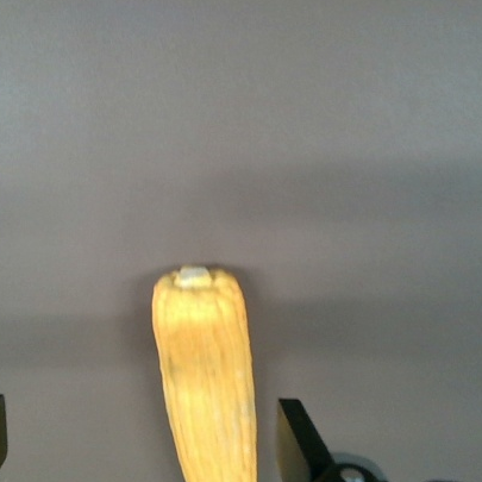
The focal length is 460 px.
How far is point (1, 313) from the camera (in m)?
0.282
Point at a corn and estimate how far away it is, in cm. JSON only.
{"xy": [198, 304], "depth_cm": 23.0}
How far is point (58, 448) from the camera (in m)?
0.301
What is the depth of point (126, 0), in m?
0.239
